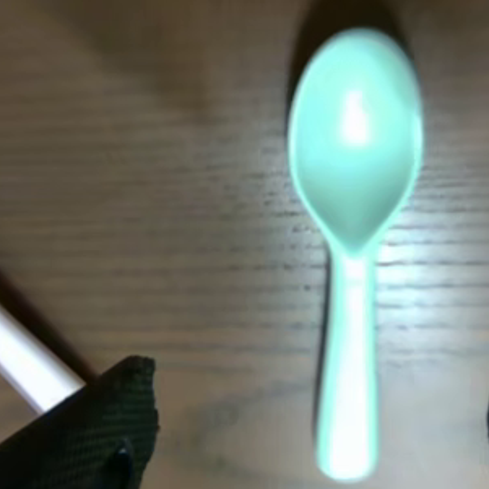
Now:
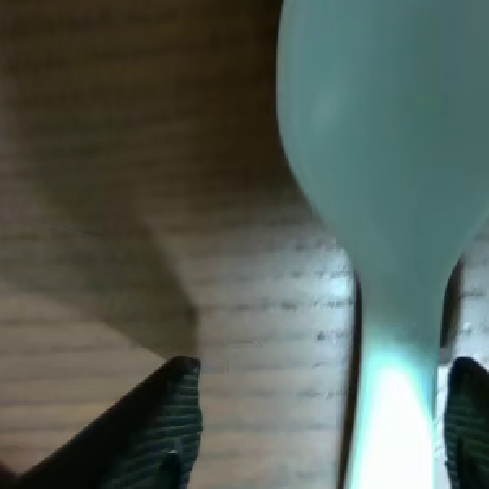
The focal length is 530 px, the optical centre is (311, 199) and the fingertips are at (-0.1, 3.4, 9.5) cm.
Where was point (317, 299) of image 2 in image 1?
[304, 263]
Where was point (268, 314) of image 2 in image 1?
[274, 270]
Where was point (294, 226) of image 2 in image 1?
[293, 217]
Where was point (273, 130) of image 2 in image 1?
[287, 163]
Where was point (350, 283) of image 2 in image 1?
[324, 253]
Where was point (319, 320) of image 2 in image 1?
[306, 277]
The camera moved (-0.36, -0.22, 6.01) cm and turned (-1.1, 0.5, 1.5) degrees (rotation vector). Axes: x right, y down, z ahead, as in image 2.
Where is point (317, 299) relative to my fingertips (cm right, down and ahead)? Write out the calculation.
Same point in image 1: (304, 263)
Lens distortion: small
Without the rotation = (304, 263) rotated by (1.1, -0.5, -1.5) degrees = (301, 253)
Disparity in y = 253 - 299 = -46 px
Pixels from centre = 253 - 199 = 54 px
Depth = (focal length · move down - pixels from centre · move ahead) / disparity = (530 · (-0.22) - 54 · 6.01) / (-46) = (-116.6 - 324.54) / (-46) = -441.14 / (-46) = 9.6 cm
Right of the camera = (x - centre x) · depth / focal length = (317 - 311) · 9.6 / 530 = 0.1 cm
Down from the camera = (y - centre y) · depth / focal length = (299 - 199) · 9.6 / 530 = 1.8 cm
From the fingertips = (right, down, depth) - fingertips = (0.1, 1.8, 9.6) - (-0.1, 3.4, 9.5) = (0.2, -1.6, 0.1) cm
Would the fingertips close on that exact spot? maybe
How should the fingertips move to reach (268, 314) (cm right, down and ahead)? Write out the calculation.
Same point in image 1: (274, 270)
Lens distortion: small
Without the rotation = (274, 270) rotated by (1.1, -0.5, -1.5) degrees = (271, 261)
Disparity in y = 261 - 314 = -53 px
Pixels from centre = 261 - 199 = 62 px
Depth = (focal length · move down - pixels from centre · move ahead) / disparity = (530 · (-0.22) - 62 · 6.01) / (-53) = (-116.6 - 372.62) / (-53) = -489.22 / (-53) = 9.2 cm
Right of the camera = (x - centre x) · depth / focal length = (268 - 311) · 9.2 / 530 = -0.7 cm
Down from the camera = (y - centre y) · depth / focal length = (314 - 199) · 9.2 / 530 = 2.0 cm
From the fingertips = (right, down, depth) - fingertips = (-0.7, 2.0, 9.2) - (-0.1, 3.4, 9.5) = (-0.6, -1.4, -0.3) cm
Would the fingertips close on that exact spot? maybe
